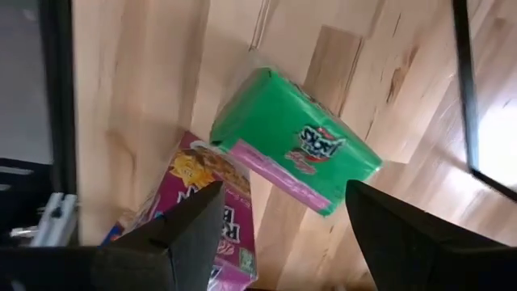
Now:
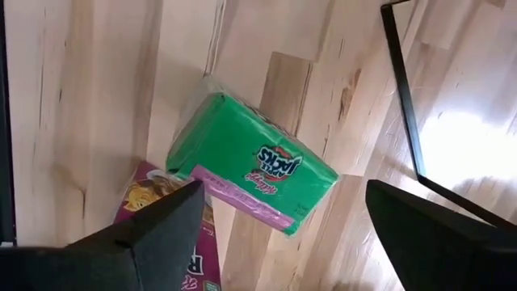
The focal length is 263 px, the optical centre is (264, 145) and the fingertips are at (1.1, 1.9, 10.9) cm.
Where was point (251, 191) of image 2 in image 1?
[290, 170]
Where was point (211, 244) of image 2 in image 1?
[247, 216]
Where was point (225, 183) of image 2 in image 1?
[265, 159]
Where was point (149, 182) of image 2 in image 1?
[193, 151]
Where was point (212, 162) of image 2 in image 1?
[254, 138]
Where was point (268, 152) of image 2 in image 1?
[311, 132]
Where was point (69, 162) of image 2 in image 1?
[122, 129]
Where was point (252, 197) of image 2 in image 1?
[290, 175]
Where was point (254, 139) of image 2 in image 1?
[298, 117]
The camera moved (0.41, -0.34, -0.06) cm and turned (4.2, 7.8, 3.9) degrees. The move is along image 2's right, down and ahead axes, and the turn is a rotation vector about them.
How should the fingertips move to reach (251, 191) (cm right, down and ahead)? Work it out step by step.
Match in image 1: (290, 170)
Lens distortion: small
With the camera's turn undone = (290, 170) rotated by (-4.2, -7.8, -3.9) degrees = (257, 189)
Parallax in x = 257 − 251 = 6 px, too small to triangulate
Depth ≈ 11.5 cm
Right of the camera = (x − centre x) × depth ÷ focal length = (251 − 264) × 11.5 ÷ 263 = -0.6 cm
Down from the camera = (y − centre y) × depth ÷ focal length = (191 − 145) × 11.5 ÷ 263 = 2.0 cm
Offset = (right, down, depth) − fingertips = (-0.6, 2.0, 11.5) − (1.1, 1.9, 10.9) = (-1.7, 0.1, 0.6) cm
Between the fingers? yes
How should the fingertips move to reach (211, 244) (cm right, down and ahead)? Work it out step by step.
Match in image 1: (247, 216)
Lens distortion: small
With the camera's turn undone = (247, 216) rotated by (-4.2, -7.8, -3.9) degrees = (215, 241)
Parallax in x = 215 − 211 = 4 px, too small to triangulate
Depth ≈ 18.4 cm
Right of the camera = (x − centre x) × depth ÷ focal length = (211 − 264) × 18.4 ÷ 263 = -3.7 cm
Down from the camera = (y − centre y) × depth ÷ focal length = (244 − 145) × 18.4 ÷ 263 = 6.9 cm
Offset = (right, down, depth) − fingertips = (-3.7, 6.9, 18.4) − (1.1, 1.9, 10.9) = (-4.8, 5.0, 7.5) cm
Between the fingers? no
